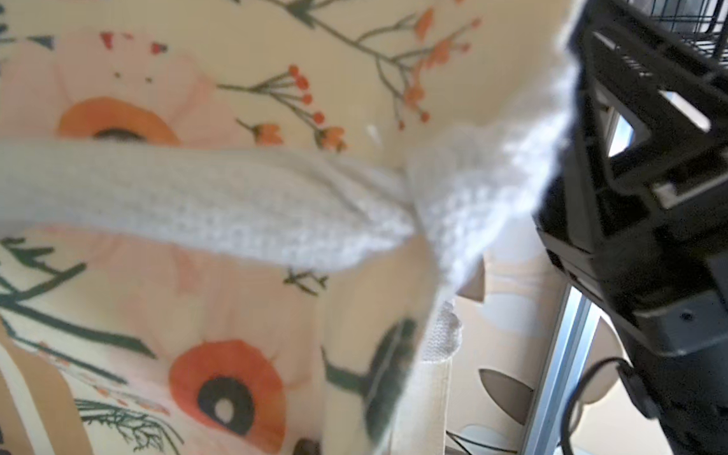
The distance from the camera to pixel 640,251 is 12.7 centimetres.
The distance separating pixel 681,309 and pixel 546,450 is roughly 48.3 centimetres.
Pixel 681,309 lies at roughly 11.8 centimetres from the camera.
Pixel 479,240 and pixel 695,449 are 14.0 centimetres apart.
Pixel 546,450 is at a depth of 52.5 centimetres.
Pixel 479,240 appears at a camera distance of 7.2 centimetres.
